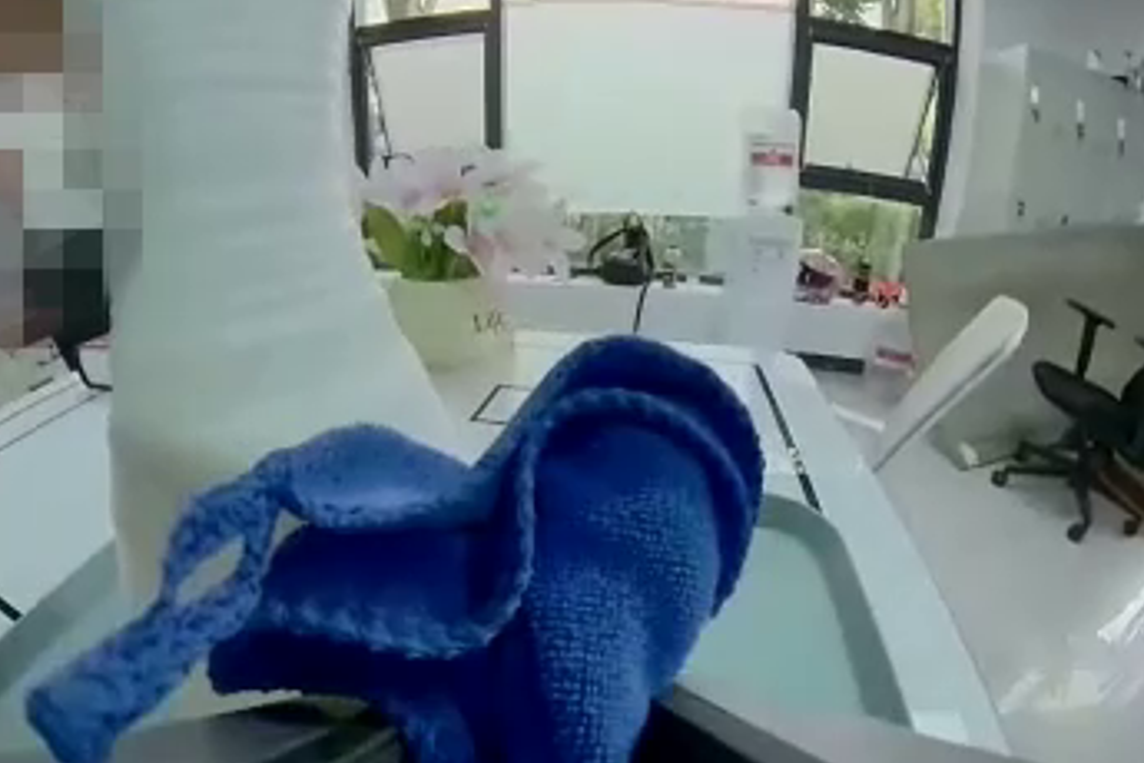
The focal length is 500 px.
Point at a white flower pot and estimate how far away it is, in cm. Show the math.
Location: (452, 320)
Edges: (440, 283), (466, 361)
Size in pixels = √((466 - 440)² + (361 - 283)²) = 82 px
Actual size ≈ 7.3 cm
Depth = focal length × actual size / size in pixels = 500 × 7.3 / 82 = 44.5 cm
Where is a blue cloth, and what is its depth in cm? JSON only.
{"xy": [512, 605], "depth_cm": 7.3}
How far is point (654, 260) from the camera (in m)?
2.770
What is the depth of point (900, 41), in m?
1.986
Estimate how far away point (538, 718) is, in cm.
7.1
